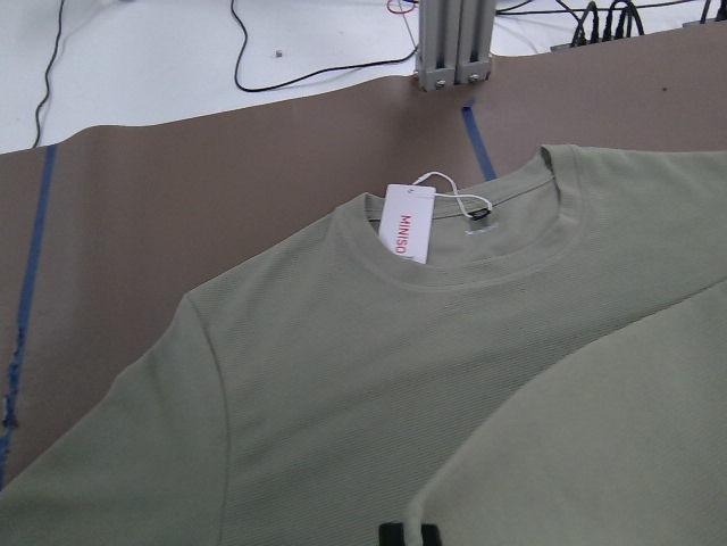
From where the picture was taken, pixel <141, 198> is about 47.2 cm away.
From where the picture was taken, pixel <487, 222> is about 43.0 cm away.
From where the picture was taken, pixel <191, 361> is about 38.7 cm away.
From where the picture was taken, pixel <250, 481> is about 33.9 cm away.
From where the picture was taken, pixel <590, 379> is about 34.4 cm away.
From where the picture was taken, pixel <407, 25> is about 73.7 cm away.
